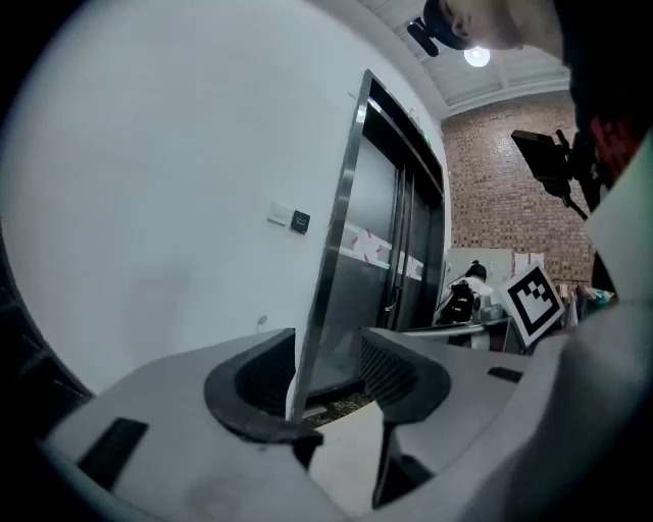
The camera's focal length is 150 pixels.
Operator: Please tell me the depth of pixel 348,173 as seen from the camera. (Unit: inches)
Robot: Its depth is about 34 in.
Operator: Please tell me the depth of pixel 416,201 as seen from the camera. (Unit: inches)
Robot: Its depth is about 69 in.
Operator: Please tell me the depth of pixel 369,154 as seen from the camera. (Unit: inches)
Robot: Its depth is about 48 in.
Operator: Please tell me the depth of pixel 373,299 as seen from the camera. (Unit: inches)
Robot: Its depth is about 51 in.
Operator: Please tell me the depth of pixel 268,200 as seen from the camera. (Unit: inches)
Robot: Its depth is about 24 in.
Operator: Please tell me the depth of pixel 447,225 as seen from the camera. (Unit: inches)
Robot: Its depth is about 82 in.
